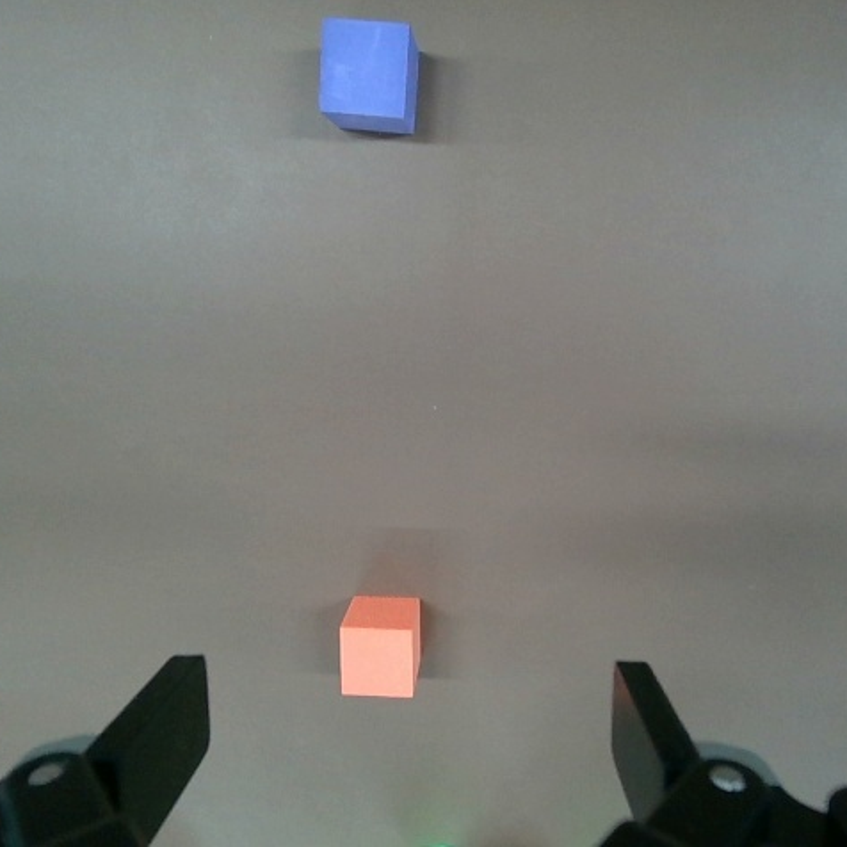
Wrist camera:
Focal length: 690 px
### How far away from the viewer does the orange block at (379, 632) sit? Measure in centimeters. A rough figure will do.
57 cm or so.

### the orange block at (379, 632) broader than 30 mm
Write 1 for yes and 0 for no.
1

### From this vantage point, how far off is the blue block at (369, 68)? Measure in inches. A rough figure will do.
Roughly 18 in from the viewpoint.

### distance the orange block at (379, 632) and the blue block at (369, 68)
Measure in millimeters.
About 430 mm apart.

